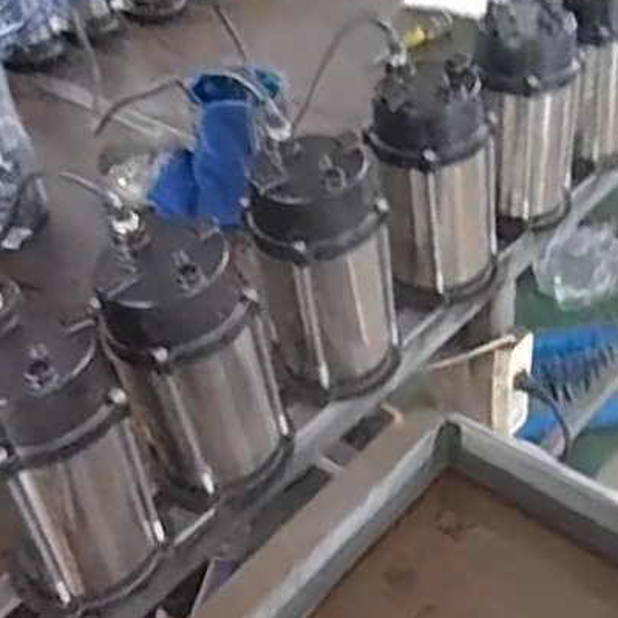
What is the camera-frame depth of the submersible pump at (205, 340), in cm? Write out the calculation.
Edge pixels: (122, 206), (242, 494)
Actual size parallel to the image plane ~ 28.0 cm
Size in the image = sqrt((242 - 122)**2 + (494 - 206)**2) = 312 px
Focal length ~ 900 px
Depth = focal length * actual size / size in the image = 900 * 28.0 / 312 = 80.8 cm
